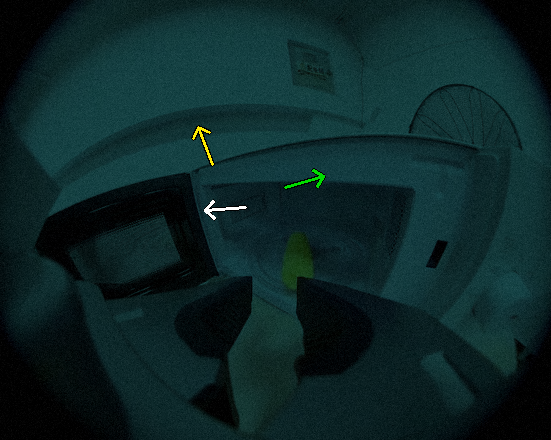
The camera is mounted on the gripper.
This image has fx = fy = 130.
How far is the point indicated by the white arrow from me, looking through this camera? 23 cm
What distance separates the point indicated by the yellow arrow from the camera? 78 cm
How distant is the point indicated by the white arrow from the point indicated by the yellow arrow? 97 cm
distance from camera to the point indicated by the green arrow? 9 cm
